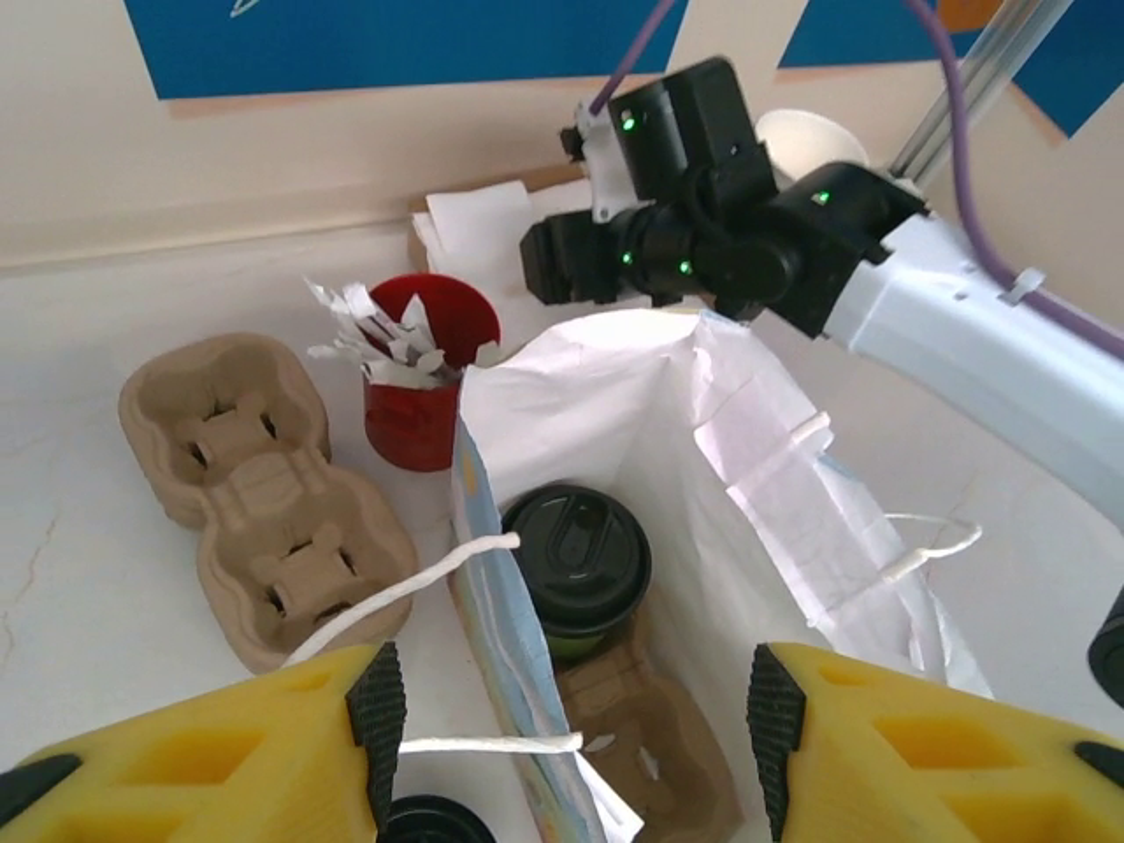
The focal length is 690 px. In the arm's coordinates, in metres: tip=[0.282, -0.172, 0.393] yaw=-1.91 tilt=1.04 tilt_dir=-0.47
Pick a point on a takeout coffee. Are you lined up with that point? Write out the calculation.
Takeout coffee: at (576, 554)
Going straight down, the gripper lands at: (451, 822)
Gap right in the image ≈ 0.054 m
Gap up in the image ≈ 0.123 m
Image right, in the arm's axes = (cos(yaw), sin(yaw)) = (cos(-1.91), sin(-1.91)) = (-0.333, -0.943)
Image up, in the arm's axes = (-sin(yaw), cos(yaw)) = (0.943, -0.333)
Move = gap right × image right + gap up × image up = 0.054 × (-0.333, -0.943) + 0.123 × (0.943, -0.333) = (0.098, -0.092) m
Goal = tip + move = (0.282, -0.172) + (0.098, -0.092) = (0.380, -0.264) m
Length of the move = √(0.098² + (-0.092)²) = 0.134 m
Lined up (within 0.02 m)? 0.134 ≥ 0.02, so no
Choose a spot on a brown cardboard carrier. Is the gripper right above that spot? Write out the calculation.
Brown cardboard carrier: at (685, 747)
Going straight down, the gripper lands at: (451, 822)
Gap right in the image ≈ 0.138 m
Gap up in the image ≈ 0.040 m
Image right, in the arm's axes = (cos(yaw), sin(yaw)) = (cos(-1.91), sin(-1.91)) = (-0.333, -0.943)
Image up, in the arm's axes = (-sin(yaw), cos(yaw)) = (0.943, -0.333)
Move = gap right × image right + gap up × image up = 0.138 × (-0.333, -0.943) + 0.040 × (0.943, -0.333) = (-0.008, -0.143) m
Goal = tip + move = (0.282, -0.172) + (-0.008, -0.143) = (0.274, -0.315) m
Length of the move = √((-0.008)² + (-0.143)²) = 0.143 m
Lined up (within 0.02 m)? 0.143 ≥ 0.02, so no
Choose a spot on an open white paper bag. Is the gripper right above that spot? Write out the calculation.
Open white paper bag: at (773, 475)
Going straight down, the gripper lands at: (451, 822)
Gap right in the image ≈ 0.116 m
Gap up in the image ≈ 0.117 m
Image right, in the arm's axes = (cos(yaw), sin(yaw)) = (cos(-1.91), sin(-1.91)) = (-0.333, -0.943)
Image up, in the arm's axes = (-sin(yaw), cos(yaw)) = (0.943, -0.333)
Move = gap right × image right + gap up × image up = 0.116 × (-0.333, -0.943) + 0.117 × (0.943, -0.333) = (0.072, -0.148) m
Goal = tip + move = (0.282, -0.172) + (0.072, -0.148) = (0.354, -0.320) m
Length of the move = √(0.072² + (-0.148)²) = 0.165 m
Lined up (within 0.02 m)? 0.165 ≥ 0.02, so no
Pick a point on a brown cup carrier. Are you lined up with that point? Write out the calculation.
Brown cup carrier: at (264, 501)
Going straight down, the gripper lands at: (451, 822)
Gap right in the image ≈ -0.120 m
Gap up in the image ≈ 0.156 m
Image right, in the arm's axes = (cos(yaw), sin(yaw)) = (cos(-1.91), sin(-1.91)) = (-0.333, -0.943)
Image up, in the arm's axes = (-sin(yaw), cos(yaw)) = (0.943, -0.333)
Move = gap right × image right + gap up × image up = -0.120 × (-0.333, -0.943) + 0.156 × (0.943, -0.333) = (0.187, 0.061) m
Goal = tip + move = (0.282, -0.172) + (0.187, 0.061) = (0.469, -0.111) m
Length of the move = √(0.187² + 0.061²) = 0.197 m
Lined up (within 0.02 m)? 0.197 ≥ 0.02, so no
